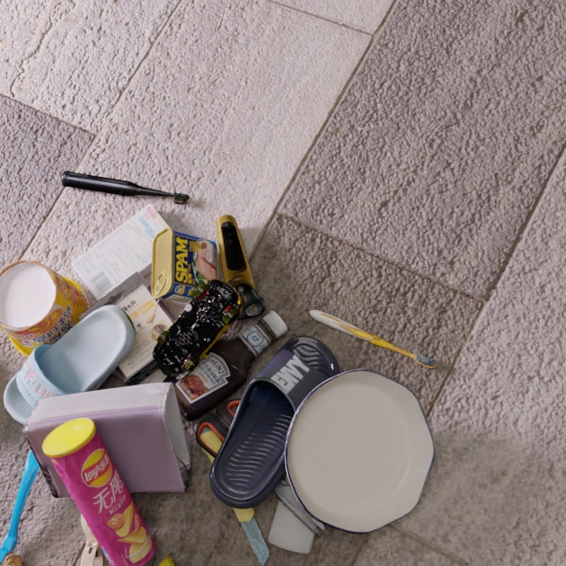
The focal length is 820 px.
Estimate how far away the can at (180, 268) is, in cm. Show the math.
Edge pixels: (181, 232), (181, 301)
True size across the view ≈ 10.0 cm
Apparent size = 301 - 232 = 69 px
Distance = focal length * true size / apparent size = 820 * 10.0 / 69 = 118.8 cm
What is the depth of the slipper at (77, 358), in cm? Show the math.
Edge pixels: (5, 407), (132, 324)
True size across the view ≈ 21.8 cm
Apparent size = sqrt((132 - 5)^2 + (407 - 324)^2) = 152 px
Distance = focal length * true size / apparent size = 820 * 21.8 / 152 = 117.6 cm
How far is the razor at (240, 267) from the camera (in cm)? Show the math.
Edge pixels: (218, 218), (252, 318)
True size across the view ≈ 15.5 cm
Apparent size = sqrt((252 - 218)^2 + (318 - 218)^2) = 106 px
Distance = focal length * true size / apparent size = 820 * 15.5 / 106 = 119.9 cm
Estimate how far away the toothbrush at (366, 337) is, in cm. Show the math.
Edge pixels: (309, 312), (435, 366)
True size across the view ≈ 19.2 cm
Apparent size = sqrt((435 - 309)^2 + (366 - 312)^2) = 137 px
Distance = focal length * true size / apparent size = 820 * 19.2 / 137 = 114.9 cm
